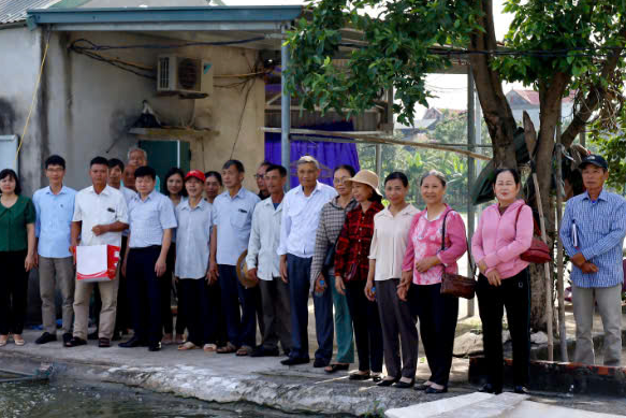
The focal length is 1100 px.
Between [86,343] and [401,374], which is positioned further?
[86,343]

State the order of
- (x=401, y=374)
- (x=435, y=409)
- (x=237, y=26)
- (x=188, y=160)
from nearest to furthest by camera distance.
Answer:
(x=435, y=409) → (x=401, y=374) → (x=237, y=26) → (x=188, y=160)

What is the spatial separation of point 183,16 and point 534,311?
4.80m

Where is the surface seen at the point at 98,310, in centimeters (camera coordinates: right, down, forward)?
(-255, 120, 1288)

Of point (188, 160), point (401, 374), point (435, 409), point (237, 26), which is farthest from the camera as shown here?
point (188, 160)

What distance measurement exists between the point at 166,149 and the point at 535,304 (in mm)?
5150

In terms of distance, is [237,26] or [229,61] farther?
[229,61]

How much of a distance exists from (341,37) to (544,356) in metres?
4.44

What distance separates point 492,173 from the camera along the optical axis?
40.2 ft

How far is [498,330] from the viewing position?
9.08 metres

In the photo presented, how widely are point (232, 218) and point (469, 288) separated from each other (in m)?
2.98

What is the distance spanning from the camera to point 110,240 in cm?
1151

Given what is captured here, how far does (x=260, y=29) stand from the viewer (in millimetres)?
11640

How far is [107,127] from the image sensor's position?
523 inches

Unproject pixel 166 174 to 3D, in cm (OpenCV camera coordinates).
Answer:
(-176, -41, 1316)

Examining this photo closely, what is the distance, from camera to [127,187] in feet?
39.7

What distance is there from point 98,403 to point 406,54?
4.38 m

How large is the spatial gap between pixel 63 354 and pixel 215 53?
16.1 feet

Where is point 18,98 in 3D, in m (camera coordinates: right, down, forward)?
(-3.48, -1.31, 12.83)

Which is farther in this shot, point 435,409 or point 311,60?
point 311,60

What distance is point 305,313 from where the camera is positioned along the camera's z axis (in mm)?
10671

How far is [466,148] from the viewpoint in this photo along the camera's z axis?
14.6 m

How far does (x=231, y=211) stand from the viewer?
36.0ft
